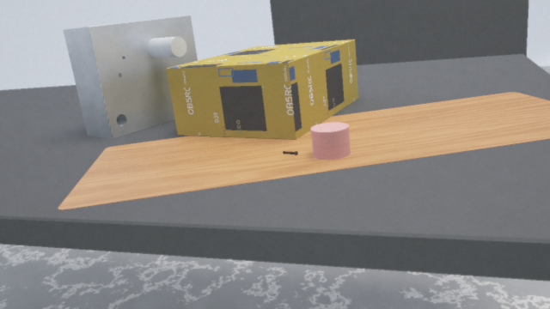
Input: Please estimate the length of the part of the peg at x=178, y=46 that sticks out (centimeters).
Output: Approximately 5.5 centimetres
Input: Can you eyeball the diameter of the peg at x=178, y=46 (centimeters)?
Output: Approximately 2.8 centimetres
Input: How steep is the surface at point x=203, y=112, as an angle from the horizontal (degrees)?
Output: Approximately 90 deg
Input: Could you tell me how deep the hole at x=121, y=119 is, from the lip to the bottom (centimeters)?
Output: Approximately 2.2 centimetres
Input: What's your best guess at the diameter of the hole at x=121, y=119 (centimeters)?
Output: Approximately 1.6 centimetres
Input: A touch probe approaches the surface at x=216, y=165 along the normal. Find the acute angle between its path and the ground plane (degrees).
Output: Approximately 90 deg
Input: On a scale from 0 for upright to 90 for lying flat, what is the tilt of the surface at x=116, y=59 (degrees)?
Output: Approximately 0 deg
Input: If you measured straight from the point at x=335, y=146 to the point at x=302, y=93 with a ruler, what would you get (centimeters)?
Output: Approximately 12.0 centimetres
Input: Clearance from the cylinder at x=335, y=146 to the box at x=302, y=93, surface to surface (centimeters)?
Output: Approximately 5.7 centimetres
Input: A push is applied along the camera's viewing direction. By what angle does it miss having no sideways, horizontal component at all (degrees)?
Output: Approximately 73 deg
